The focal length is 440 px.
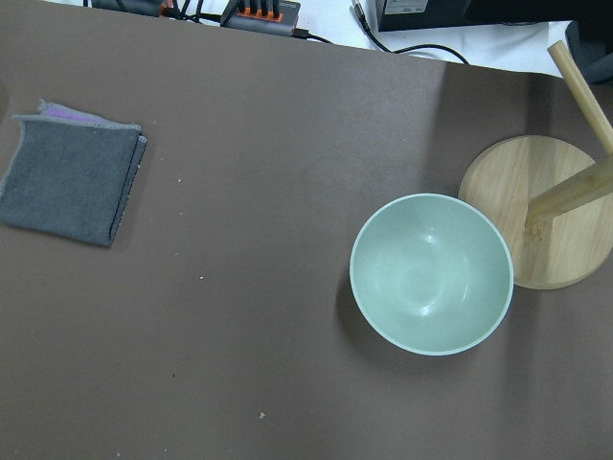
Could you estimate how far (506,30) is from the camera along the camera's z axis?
1.923 ft

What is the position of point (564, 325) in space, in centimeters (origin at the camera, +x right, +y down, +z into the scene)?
(23.8, 9.0, 40.9)

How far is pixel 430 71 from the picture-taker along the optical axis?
0.47m

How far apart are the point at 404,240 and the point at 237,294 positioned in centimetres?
16.6

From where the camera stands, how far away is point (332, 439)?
1.293 ft

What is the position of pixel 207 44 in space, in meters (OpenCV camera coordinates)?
(-0.109, -0.200, 0.481)

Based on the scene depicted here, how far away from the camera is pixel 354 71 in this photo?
469mm

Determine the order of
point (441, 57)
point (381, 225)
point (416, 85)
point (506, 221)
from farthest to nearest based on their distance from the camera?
point (441, 57) → point (416, 85) → point (506, 221) → point (381, 225)

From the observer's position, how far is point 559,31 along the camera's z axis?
585mm

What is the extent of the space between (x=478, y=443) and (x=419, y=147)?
0.922 feet

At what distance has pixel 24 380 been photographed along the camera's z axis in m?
0.41

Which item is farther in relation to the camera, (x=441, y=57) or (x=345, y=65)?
(x=441, y=57)

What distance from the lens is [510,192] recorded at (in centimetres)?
42.6

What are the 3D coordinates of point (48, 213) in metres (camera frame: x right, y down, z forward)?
(-0.255, -0.015, 0.435)

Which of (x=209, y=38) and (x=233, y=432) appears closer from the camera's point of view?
(x=233, y=432)

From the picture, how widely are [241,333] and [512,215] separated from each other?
280 mm

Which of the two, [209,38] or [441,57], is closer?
[209,38]

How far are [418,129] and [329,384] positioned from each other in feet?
0.87

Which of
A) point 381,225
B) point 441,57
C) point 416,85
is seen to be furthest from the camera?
point 441,57

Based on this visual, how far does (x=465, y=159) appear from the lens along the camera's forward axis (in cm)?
44.6

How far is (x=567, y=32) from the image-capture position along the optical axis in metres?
0.58

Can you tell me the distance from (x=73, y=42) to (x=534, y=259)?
52.9cm

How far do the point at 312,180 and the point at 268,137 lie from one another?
0.214ft
